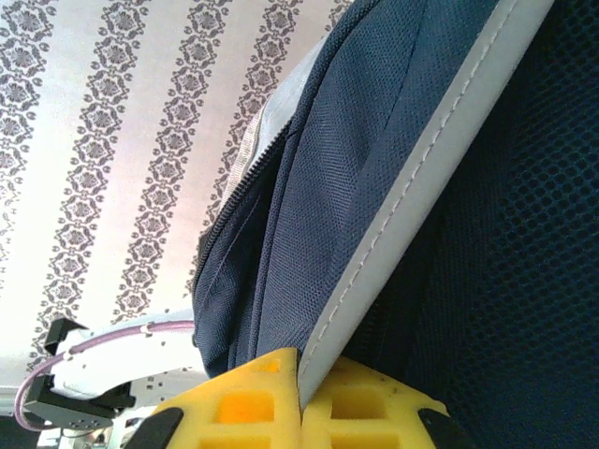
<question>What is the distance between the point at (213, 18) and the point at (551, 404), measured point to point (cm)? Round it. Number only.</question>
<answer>80</answer>
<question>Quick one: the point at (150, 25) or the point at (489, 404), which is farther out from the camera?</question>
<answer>point at (150, 25)</answer>
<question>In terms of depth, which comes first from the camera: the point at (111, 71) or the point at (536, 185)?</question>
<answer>point at (536, 185)</answer>
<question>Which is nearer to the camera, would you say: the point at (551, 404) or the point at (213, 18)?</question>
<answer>point at (551, 404)</answer>
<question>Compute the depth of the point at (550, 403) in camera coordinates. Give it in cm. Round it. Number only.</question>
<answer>9</answer>
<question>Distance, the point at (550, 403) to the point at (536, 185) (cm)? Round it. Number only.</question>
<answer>5</answer>
